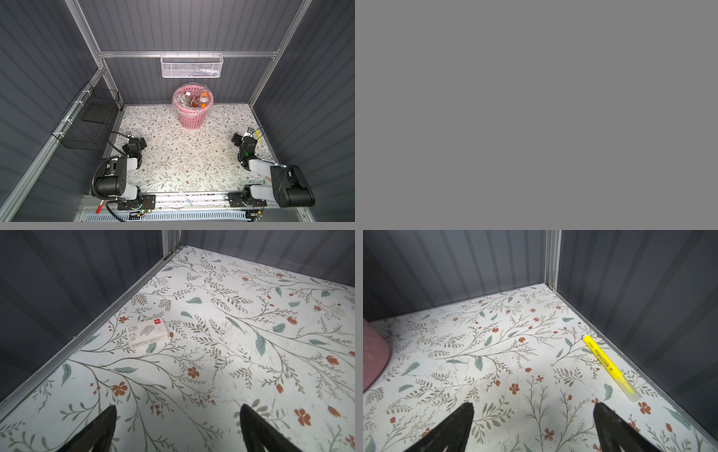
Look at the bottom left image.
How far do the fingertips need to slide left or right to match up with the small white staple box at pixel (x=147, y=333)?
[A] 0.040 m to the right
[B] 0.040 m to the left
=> [B] 0.040 m to the left
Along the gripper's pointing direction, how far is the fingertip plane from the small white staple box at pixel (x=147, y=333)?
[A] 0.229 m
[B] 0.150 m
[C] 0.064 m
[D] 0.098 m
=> [D] 0.098 m
